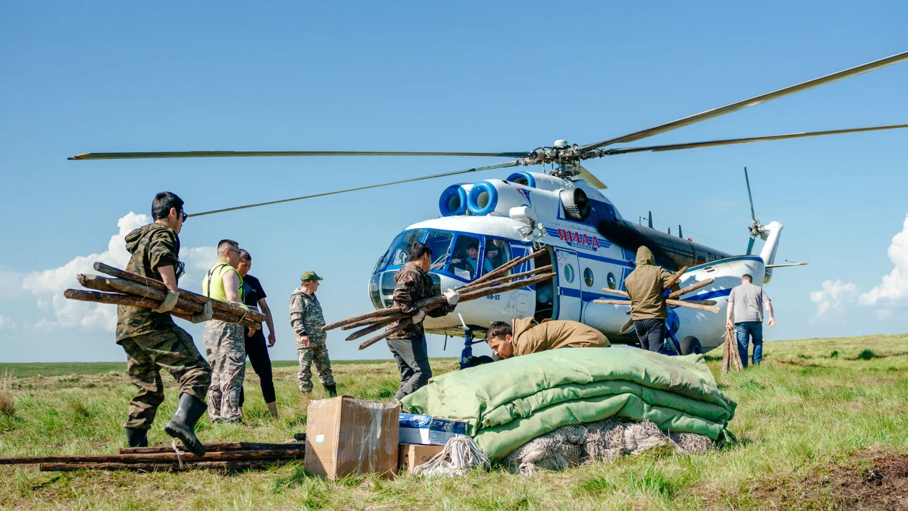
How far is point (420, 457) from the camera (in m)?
4.47
